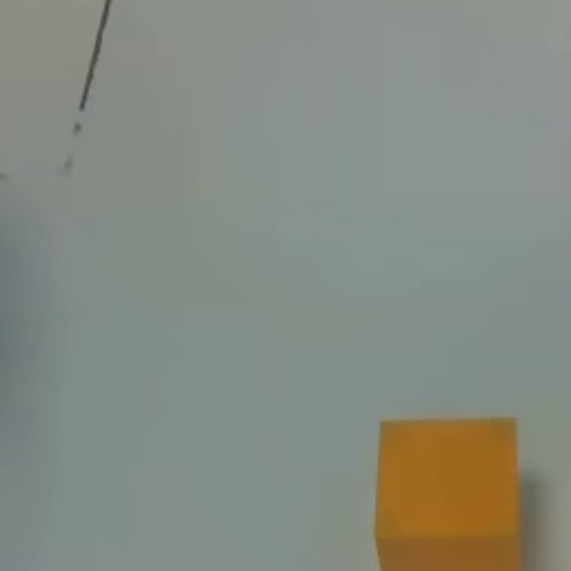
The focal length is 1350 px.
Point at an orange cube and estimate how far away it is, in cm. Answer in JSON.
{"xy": [447, 474], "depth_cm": 38.8}
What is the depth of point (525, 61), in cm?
55.3
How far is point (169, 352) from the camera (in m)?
0.477
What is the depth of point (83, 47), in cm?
59.5
